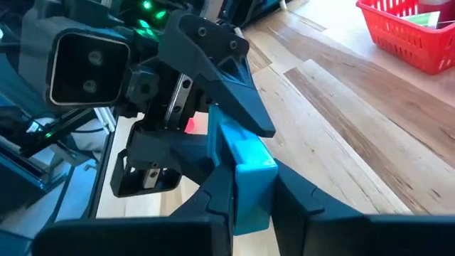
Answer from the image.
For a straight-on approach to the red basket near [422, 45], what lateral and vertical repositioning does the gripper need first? 16.2 centimetres right, then 5.2 centimetres up
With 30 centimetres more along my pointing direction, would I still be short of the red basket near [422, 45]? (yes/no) No
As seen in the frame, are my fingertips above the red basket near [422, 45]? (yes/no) No
